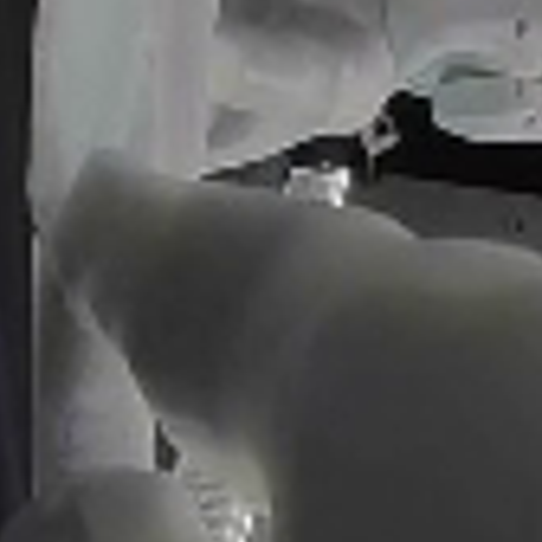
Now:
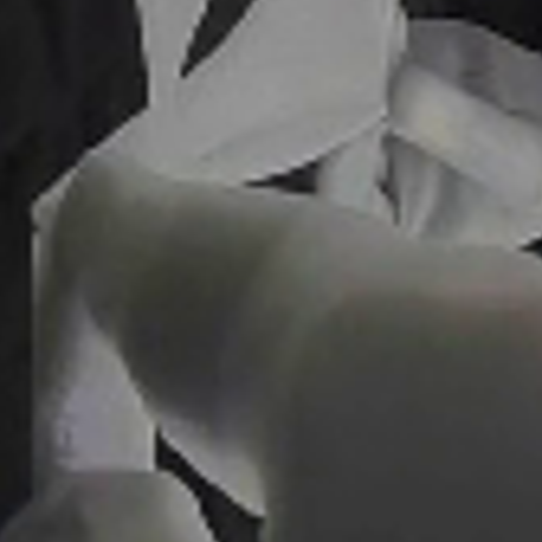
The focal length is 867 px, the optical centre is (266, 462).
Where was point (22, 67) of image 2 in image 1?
out of view
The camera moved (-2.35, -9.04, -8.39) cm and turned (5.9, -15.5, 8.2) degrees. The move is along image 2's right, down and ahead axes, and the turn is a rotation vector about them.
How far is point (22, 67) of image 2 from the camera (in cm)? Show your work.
Same point in image 1: out of view, so can't triangulate
Estimated depth ≈ 86.4 cm
